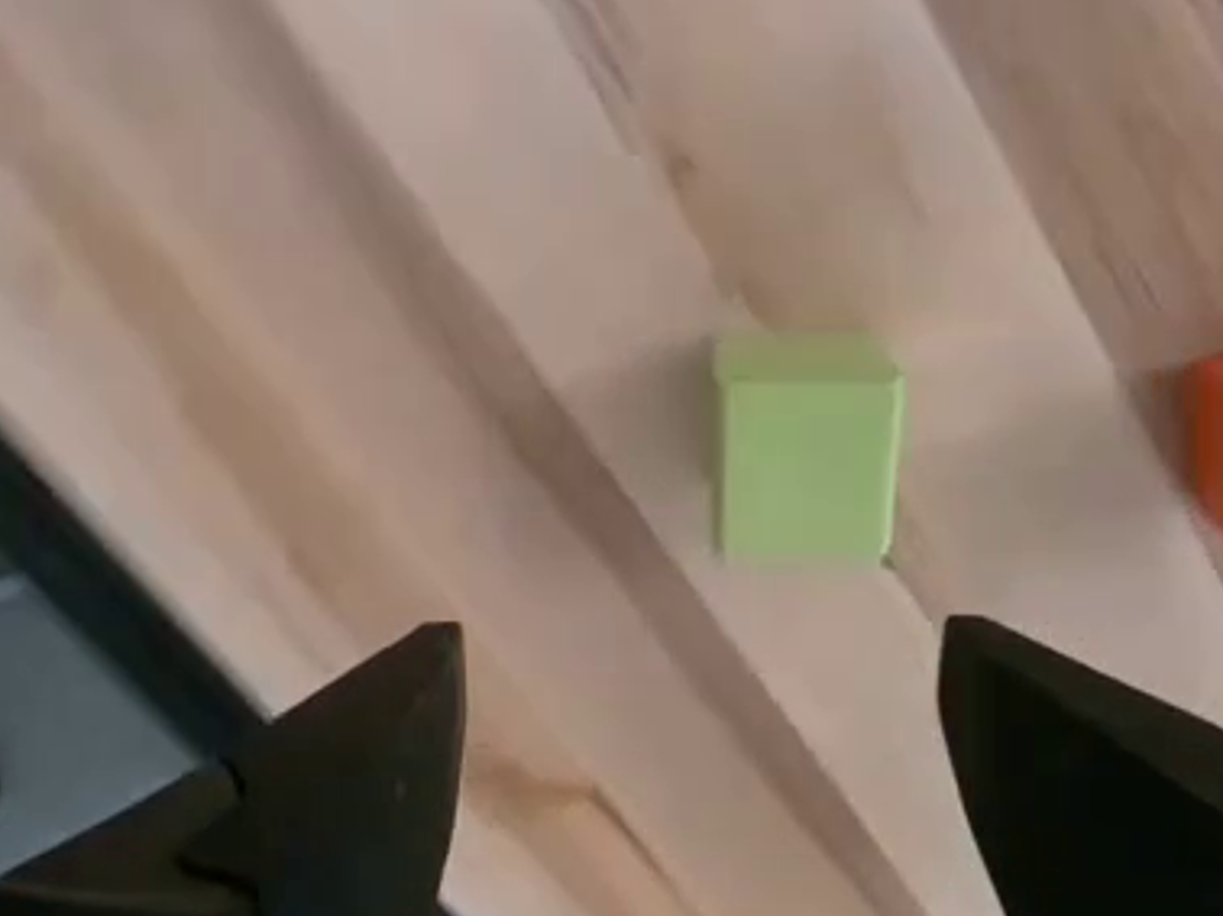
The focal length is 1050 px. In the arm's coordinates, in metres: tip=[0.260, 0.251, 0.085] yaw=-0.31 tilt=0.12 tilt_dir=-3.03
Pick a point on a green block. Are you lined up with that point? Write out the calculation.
Green block: pixel (807, 383)
Going straight down, the gripper lands at: (726, 445)
Offset right in the picture ≈ 0.012 m
Offset up in the picture ≈ 0.011 m
Picture right, in the arm's axes = (cos(yaw), sin(yaw)) = (cos(-0.31), sin(-0.31)) = (0.952, -0.305)
Picture up, in the arm's axes = (-sin(yaw), cos(yaw)) = (0.305, 0.952)
Move = offset right · picture right + offset up · picture up = 0.012 · (0.952, -0.305) + 0.011 · (0.305, 0.952) = (0.015, 0.007) m
Goal = tip + move = (0.260, 0.251) + (0.015, 0.007) = (0.275, 0.258) m
Length of the move = √(0.015² + 0.007²) = 0.017 m
Lined up (within 0.02 m)? 0.017 < 0.02, so yes
